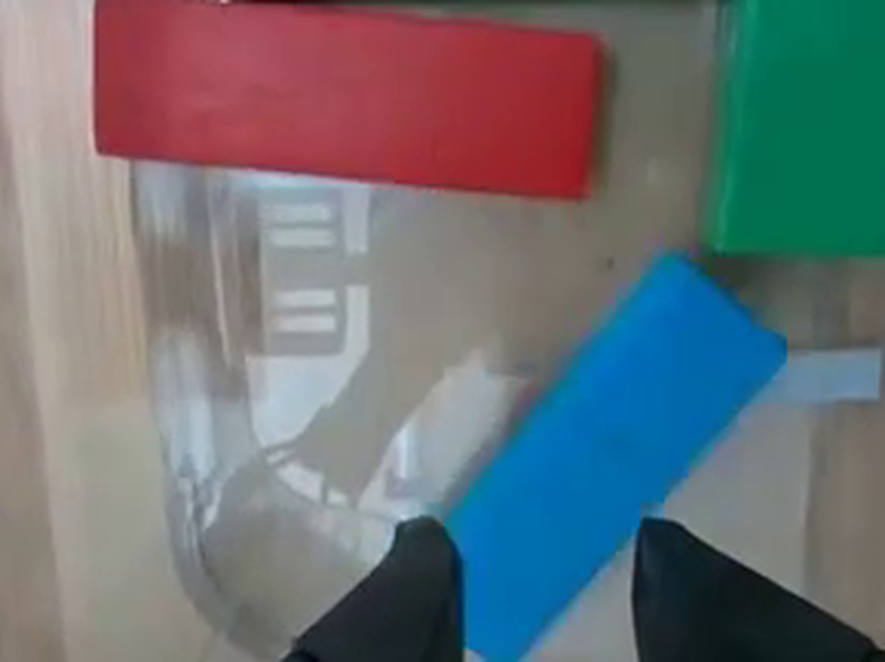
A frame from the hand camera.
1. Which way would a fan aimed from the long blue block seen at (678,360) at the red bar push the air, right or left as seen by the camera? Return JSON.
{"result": "left"}
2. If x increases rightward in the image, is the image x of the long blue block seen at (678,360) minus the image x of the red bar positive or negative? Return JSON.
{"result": "positive"}
